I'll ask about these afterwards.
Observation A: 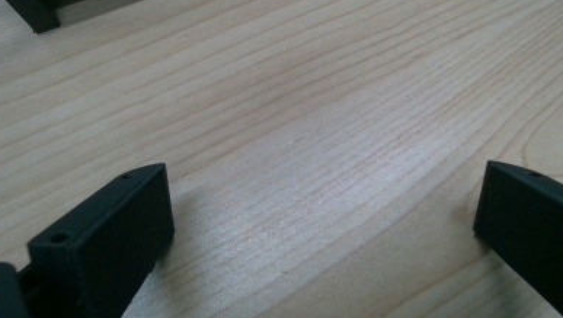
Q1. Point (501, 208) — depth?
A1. 6.8 centimeters.

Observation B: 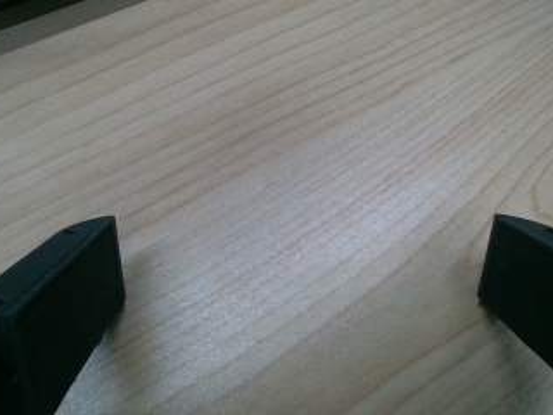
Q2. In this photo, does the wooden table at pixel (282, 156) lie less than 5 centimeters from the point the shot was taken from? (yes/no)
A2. No.

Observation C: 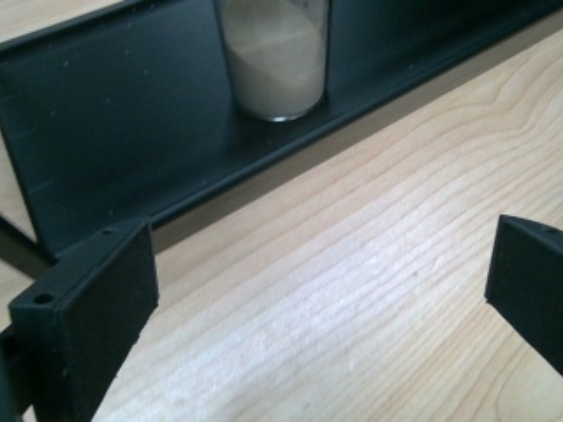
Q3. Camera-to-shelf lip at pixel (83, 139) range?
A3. 20.7 centimeters.

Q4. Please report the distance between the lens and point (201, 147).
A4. 20.2 centimeters.

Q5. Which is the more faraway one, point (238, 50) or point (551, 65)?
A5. Point (551, 65).

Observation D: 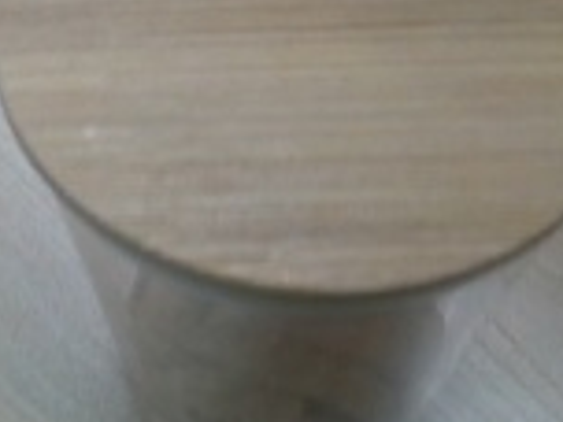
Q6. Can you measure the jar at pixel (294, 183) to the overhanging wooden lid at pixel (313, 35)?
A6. 1.4 centimeters.

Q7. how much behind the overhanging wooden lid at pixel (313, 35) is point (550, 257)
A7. 7.1 centimeters.

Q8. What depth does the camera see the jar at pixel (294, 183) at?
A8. 5.9 centimeters.

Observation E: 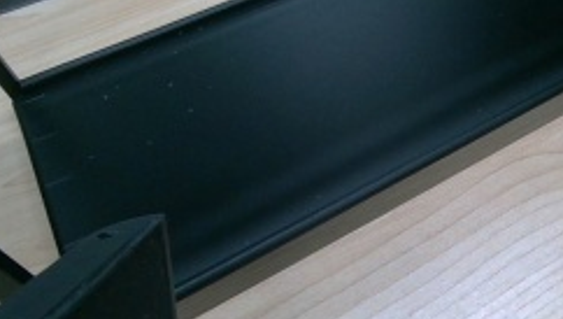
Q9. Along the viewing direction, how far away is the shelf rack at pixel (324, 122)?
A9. 28.5 centimeters.

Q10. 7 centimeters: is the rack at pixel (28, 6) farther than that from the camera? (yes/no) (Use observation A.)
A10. Yes.

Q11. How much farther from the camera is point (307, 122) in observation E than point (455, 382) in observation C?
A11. 14.3 centimeters.

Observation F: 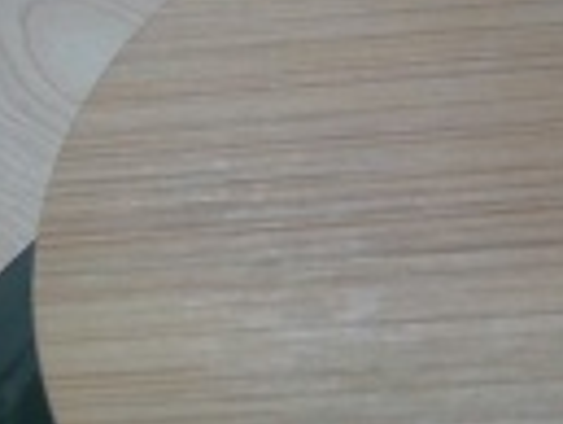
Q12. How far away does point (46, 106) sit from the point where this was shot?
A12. 15.9 centimeters.

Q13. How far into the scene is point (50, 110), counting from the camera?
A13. 15.8 centimeters.

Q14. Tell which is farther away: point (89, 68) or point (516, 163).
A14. Point (89, 68).

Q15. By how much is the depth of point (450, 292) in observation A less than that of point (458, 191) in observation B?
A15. 2.3 centimeters.

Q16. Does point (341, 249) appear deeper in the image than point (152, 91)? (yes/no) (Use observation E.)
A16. No.

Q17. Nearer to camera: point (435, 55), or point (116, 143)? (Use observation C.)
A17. Point (116, 143).

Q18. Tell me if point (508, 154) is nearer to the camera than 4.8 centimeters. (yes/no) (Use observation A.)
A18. No.

